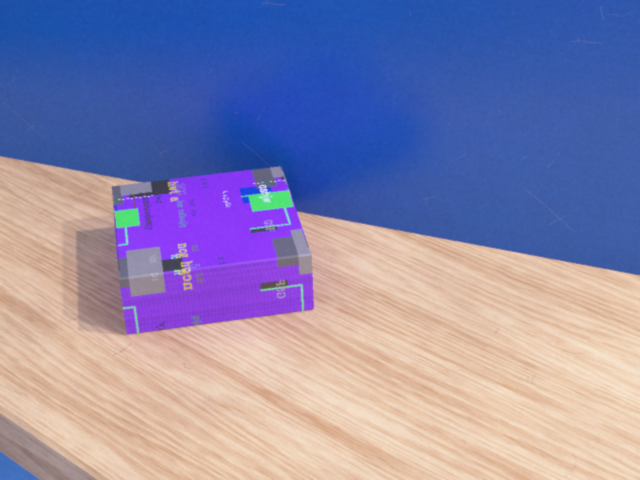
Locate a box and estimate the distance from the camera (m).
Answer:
(210, 250), 0.556 m

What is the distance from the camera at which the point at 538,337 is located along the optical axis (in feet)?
1.784

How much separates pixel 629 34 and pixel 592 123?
1.86 inches

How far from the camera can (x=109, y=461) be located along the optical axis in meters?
0.482

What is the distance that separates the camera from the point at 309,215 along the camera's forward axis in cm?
64.4

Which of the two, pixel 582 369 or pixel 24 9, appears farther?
pixel 24 9

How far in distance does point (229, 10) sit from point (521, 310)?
209mm

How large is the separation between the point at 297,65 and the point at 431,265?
0.399ft

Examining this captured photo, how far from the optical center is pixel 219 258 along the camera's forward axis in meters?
0.550

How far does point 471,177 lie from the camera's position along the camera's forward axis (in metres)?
0.594

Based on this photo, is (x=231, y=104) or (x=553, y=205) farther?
(x=231, y=104)

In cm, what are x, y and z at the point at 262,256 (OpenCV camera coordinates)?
(-2.7, 0.8, 55.0)

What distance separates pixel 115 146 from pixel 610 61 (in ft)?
0.938

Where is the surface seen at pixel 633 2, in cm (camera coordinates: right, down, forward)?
(13.7, -10.4, 51.7)

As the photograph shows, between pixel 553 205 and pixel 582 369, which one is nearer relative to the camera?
pixel 582 369

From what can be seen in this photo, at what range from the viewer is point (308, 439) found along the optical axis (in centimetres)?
48.9

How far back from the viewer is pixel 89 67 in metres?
0.654

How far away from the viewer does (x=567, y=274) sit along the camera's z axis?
0.587 metres
